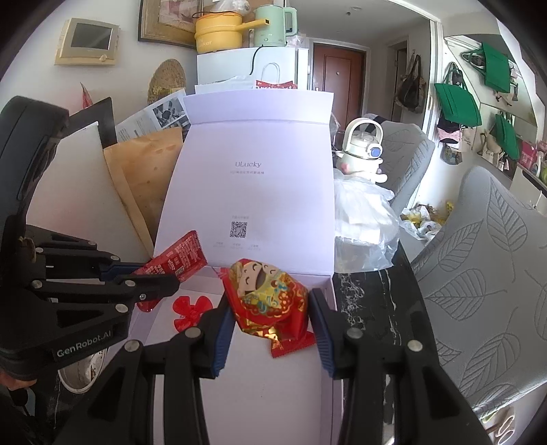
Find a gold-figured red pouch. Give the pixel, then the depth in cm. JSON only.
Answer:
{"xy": [270, 298], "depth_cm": 9.9}

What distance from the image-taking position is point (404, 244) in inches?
58.78

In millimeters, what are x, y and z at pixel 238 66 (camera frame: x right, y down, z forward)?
(-148, -743, 683)

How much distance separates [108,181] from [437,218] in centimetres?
229.0

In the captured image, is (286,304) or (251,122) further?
(251,122)

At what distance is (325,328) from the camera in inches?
3.10

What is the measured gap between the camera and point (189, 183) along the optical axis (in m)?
0.262

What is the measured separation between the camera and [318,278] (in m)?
0.229

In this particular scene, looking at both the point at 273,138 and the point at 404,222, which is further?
the point at 404,222

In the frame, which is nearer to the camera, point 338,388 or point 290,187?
point 338,388

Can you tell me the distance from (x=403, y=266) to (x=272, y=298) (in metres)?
0.311

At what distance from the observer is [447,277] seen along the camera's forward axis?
0.983 ft

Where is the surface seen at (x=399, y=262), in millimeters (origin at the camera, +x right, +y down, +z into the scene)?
(222, 44, 318)

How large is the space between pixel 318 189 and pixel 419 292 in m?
0.234

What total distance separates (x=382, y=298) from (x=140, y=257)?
15.09 inches

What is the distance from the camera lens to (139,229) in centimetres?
27.9

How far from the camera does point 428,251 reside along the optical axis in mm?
366

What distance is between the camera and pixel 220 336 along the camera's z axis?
0.076 metres
